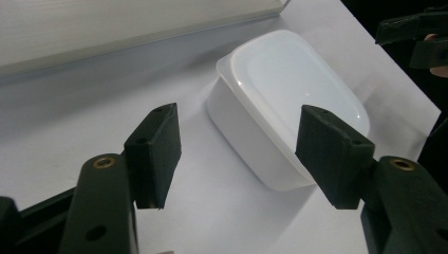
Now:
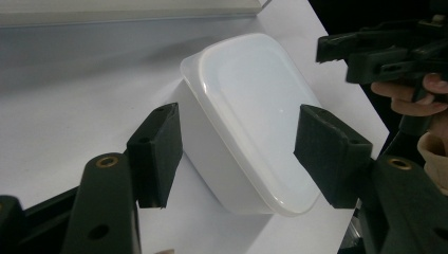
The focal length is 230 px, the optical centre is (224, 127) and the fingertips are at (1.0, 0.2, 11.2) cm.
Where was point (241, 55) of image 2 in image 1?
[267, 51]
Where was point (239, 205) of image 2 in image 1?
[278, 182]
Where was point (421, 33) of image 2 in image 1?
out of view
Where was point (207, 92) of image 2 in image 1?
[241, 86]
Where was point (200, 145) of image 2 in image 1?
[239, 131]
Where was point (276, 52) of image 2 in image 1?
[300, 45]
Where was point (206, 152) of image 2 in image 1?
[244, 137]
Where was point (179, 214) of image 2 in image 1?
[222, 197]
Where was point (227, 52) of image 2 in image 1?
[254, 49]
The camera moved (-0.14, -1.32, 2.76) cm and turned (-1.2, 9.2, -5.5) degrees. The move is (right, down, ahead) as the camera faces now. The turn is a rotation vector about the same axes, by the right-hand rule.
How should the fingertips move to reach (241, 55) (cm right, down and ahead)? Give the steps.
In image 1: (267, 51)
Lens distortion: small
Corrected for the turn = (267, 51) rotated by (1.2, -9.2, 5.5) degrees = (237, 50)
Disparity in y = 50 - 55 = -5 px, too small to triangulate
Depth by eye ≈ 16.5 cm
Right of the camera = (x - centre x) × depth / focal length = (241 - 224) × 16.5 / 230 = 1.2 cm
Down from the camera = (y - centre y) × depth / focal length = (55 - 127) × 16.5 / 230 = -5.2 cm
From the fingertips = (right, down, depth) - fingertips = (1.2, -5.2, 16.5) - (1.0, 0.2, 11.2) = (0.2, -5.4, 5.3) cm
Would the fingertips close on that exact spot? no
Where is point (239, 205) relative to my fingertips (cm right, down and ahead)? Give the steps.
In image 1: (278, 182)
Lens distortion: small
Corrected for the turn = (278, 182) rotated by (1.2, -9.2, 5.5) degrees = (235, 179)
Disparity in y = 179 - 205 = -26 px
Pixels from centre = 179 - 127 = 52 px
Depth = (focal length × move down - pixels from centre × move ahead) / disparity = (230 × (-1.32) - 52 × 2.76) / (-26) = (-303.6 - 143.52) / (-26) = -447.12 / (-26) = 17.2 cm
Right of the camera = (x - centre x) × depth / focal length = (239 - 224) × 17.2 / 230 = 1.1 cm
Down from the camera = (y - centre y) × depth / focal length = (205 - 127) × 17.2 / 230 = 5.8 cm
From the fingertips = (right, down, depth) - fingertips = (1.1, 5.8, 17.2) - (1.0, 0.2, 11.2) = (0.1, 5.6, 6.0) cm
Would the fingertips close on that exact spot? no
